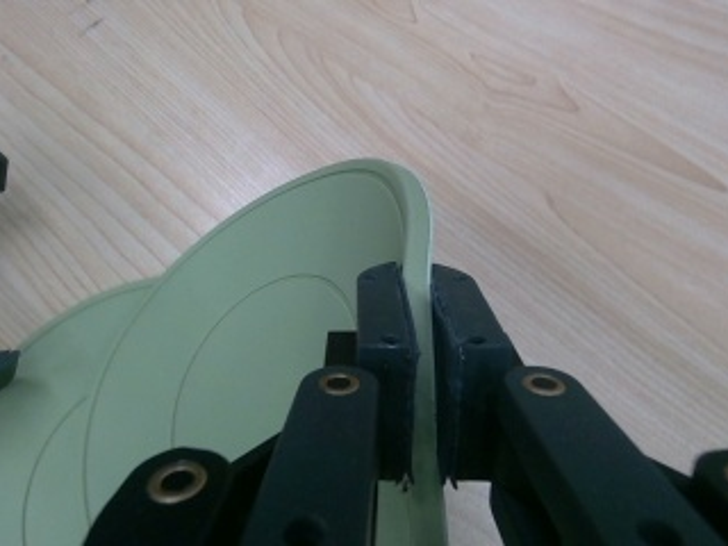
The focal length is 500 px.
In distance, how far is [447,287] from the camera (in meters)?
0.10

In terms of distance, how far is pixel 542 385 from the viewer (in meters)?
0.07

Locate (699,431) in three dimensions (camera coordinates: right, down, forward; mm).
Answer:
(118, 56, 171)

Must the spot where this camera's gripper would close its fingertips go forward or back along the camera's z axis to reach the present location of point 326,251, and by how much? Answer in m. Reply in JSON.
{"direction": "forward", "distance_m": 0.049}

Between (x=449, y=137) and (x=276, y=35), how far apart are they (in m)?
0.12

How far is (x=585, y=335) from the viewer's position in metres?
0.19

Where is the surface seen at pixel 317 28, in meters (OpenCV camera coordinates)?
(-0.025, -0.133, 0.268)

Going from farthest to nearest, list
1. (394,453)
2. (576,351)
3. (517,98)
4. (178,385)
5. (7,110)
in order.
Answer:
1. (7,110)
2. (517,98)
3. (576,351)
4. (178,385)
5. (394,453)

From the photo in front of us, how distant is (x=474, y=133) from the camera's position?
231mm

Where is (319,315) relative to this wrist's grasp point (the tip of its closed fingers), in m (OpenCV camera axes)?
(-0.023, 0.006, 0.036)

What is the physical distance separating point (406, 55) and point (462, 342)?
0.710 feet

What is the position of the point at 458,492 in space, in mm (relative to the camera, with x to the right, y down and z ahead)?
(33, 76, 170)

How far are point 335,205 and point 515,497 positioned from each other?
11.6 cm

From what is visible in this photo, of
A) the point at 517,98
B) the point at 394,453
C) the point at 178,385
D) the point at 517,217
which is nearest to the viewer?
the point at 394,453

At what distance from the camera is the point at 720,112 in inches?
8.84

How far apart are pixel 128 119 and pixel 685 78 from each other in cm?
27.6

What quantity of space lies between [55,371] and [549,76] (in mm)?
253

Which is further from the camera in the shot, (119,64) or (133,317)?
(119,64)

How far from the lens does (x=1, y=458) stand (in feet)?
0.57

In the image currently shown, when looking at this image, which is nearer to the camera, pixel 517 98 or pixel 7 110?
pixel 517 98

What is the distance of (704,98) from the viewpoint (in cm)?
22.8

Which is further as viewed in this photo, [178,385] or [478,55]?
[478,55]

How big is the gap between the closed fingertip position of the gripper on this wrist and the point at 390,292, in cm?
2.0

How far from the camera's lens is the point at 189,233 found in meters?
0.22

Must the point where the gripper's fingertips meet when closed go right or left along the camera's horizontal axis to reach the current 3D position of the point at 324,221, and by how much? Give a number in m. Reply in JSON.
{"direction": "left", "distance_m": 0.023}

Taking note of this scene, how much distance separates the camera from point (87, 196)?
235 millimetres

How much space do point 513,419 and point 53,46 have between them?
327mm
